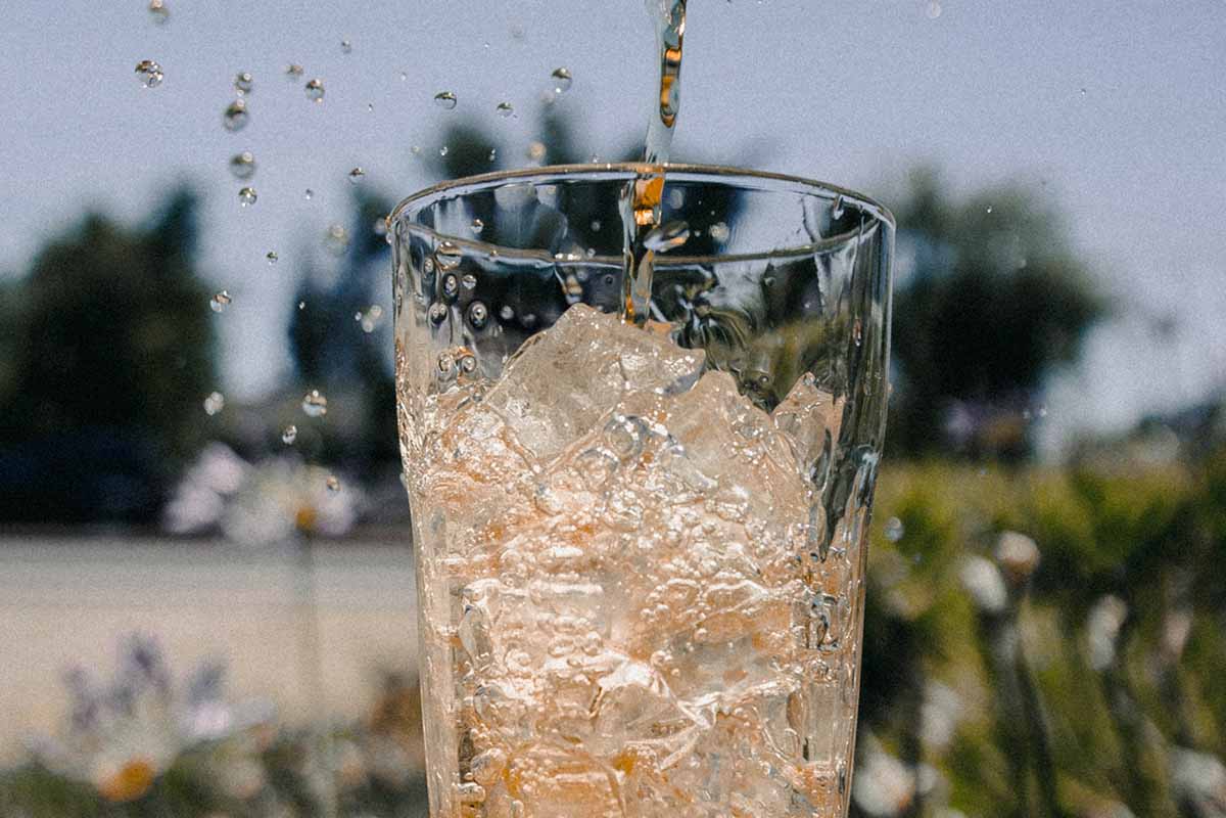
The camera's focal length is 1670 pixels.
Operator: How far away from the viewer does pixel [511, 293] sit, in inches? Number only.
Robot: 11.3
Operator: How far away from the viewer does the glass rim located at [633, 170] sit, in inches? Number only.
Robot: 10.9
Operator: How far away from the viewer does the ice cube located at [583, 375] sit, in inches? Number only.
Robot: 11.1
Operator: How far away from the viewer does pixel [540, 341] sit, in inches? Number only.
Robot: 11.3
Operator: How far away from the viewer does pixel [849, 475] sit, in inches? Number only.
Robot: 11.3
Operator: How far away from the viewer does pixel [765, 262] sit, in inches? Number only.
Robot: 11.3
